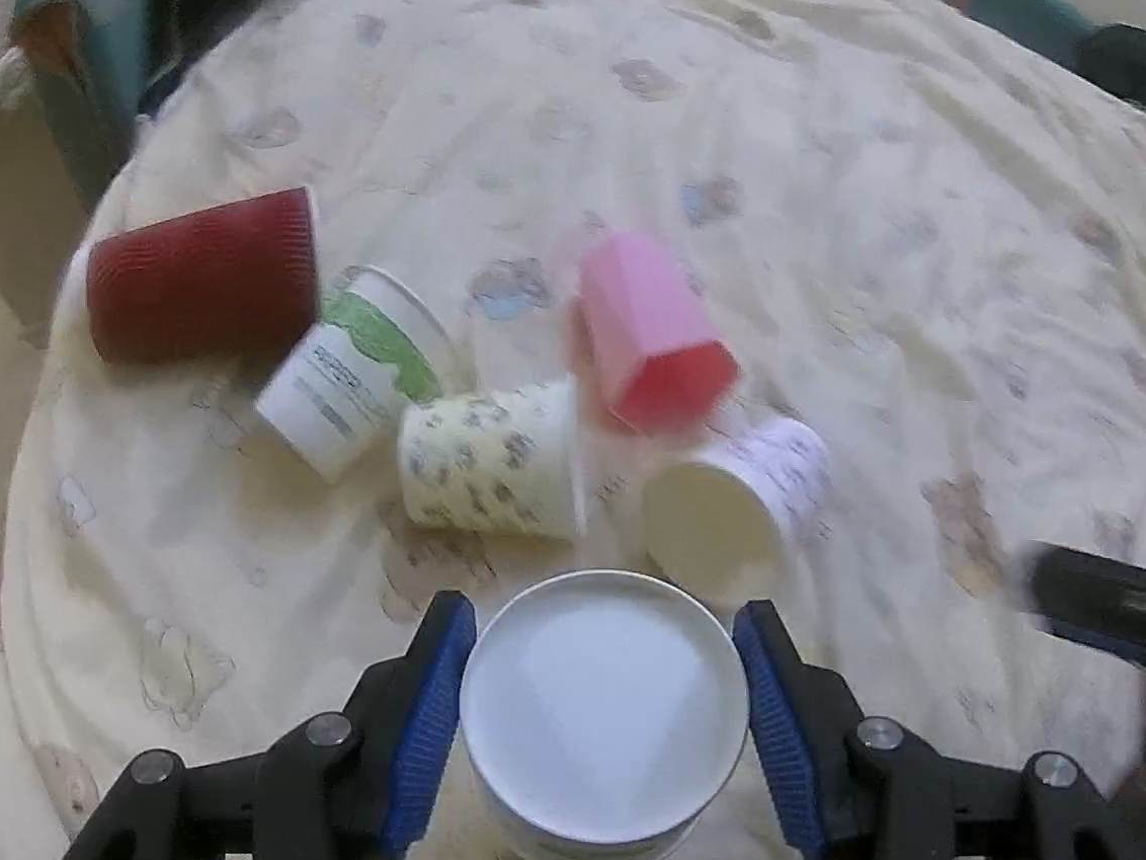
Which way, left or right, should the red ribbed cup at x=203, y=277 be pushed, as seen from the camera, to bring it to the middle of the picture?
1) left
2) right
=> 2
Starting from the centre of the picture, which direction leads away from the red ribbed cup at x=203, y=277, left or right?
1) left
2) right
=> 2
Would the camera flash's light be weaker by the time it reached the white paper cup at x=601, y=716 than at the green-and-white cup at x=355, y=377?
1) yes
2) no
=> 2
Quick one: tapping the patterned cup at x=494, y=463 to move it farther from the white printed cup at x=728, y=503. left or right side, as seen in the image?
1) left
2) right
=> 2
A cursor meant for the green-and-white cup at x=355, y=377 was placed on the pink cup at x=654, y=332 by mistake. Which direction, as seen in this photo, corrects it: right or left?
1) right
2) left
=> 2
